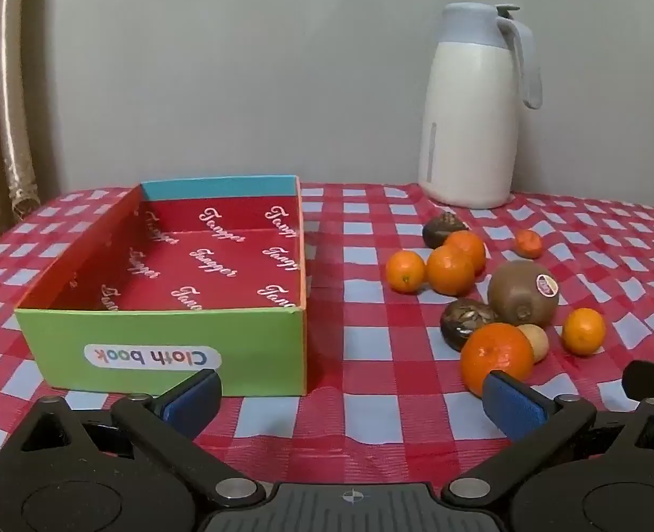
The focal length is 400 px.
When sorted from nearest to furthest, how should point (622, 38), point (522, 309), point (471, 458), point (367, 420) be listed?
point (471, 458), point (367, 420), point (522, 309), point (622, 38)

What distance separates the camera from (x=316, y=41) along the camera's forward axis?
1.629ft

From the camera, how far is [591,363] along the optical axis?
0.21 metres

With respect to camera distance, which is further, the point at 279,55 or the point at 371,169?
the point at 371,169

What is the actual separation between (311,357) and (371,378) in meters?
0.04

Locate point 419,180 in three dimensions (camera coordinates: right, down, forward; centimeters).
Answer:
(11.9, -11.2, 49.9)

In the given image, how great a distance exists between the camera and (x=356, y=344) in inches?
9.53

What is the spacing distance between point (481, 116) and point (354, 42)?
214 millimetres

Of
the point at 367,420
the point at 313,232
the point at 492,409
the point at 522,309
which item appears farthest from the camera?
the point at 313,232

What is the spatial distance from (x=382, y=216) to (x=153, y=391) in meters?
0.31

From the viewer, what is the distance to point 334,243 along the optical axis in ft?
1.23

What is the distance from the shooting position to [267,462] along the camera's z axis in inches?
6.42

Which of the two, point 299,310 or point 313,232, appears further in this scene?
point 313,232

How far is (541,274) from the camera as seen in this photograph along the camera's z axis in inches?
9.39

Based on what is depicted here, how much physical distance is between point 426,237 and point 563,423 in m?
0.30

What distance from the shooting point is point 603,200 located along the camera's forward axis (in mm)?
540

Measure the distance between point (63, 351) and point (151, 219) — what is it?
224 mm

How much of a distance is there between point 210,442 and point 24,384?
0.448 ft

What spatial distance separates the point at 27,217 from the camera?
450 millimetres

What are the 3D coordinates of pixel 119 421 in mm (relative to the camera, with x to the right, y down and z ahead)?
(-49, 36, 79)

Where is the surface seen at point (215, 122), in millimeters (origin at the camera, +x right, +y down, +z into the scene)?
(-167, -213, 552)

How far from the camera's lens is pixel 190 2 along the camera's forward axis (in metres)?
0.47
